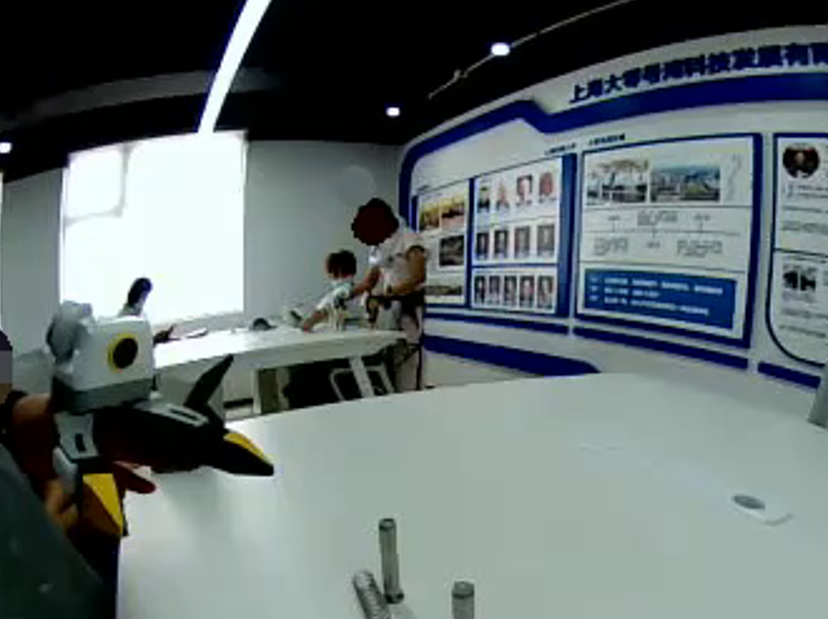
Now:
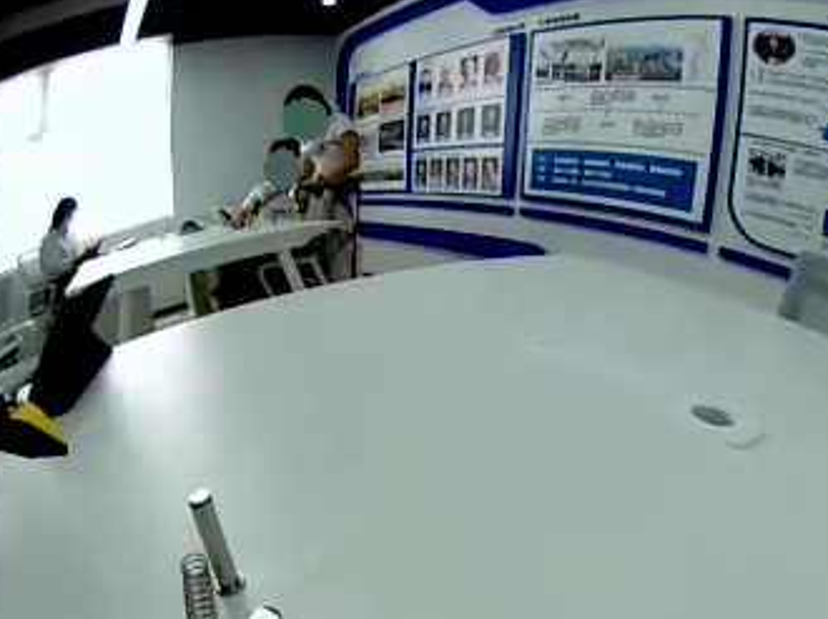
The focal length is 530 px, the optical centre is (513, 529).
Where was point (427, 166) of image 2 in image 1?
[486, 283]
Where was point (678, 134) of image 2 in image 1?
[718, 252]
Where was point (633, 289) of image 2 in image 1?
[682, 404]
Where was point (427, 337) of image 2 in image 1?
[515, 440]
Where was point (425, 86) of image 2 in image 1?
[483, 203]
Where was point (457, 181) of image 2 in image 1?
[515, 299]
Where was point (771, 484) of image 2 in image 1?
[794, 548]
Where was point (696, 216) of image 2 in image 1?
[737, 333]
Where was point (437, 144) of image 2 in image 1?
[496, 261]
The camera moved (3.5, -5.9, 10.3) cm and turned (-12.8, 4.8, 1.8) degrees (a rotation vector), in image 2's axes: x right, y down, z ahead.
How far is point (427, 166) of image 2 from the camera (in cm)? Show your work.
Same point in image 1: (486, 283)
Lens distortion: too large to triangulate
Estimated depth ≈ 285.6 cm
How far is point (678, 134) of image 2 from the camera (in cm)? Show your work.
Same point in image 1: (718, 252)
Lens distortion: too large to triangulate
Estimated depth ≈ 169.4 cm
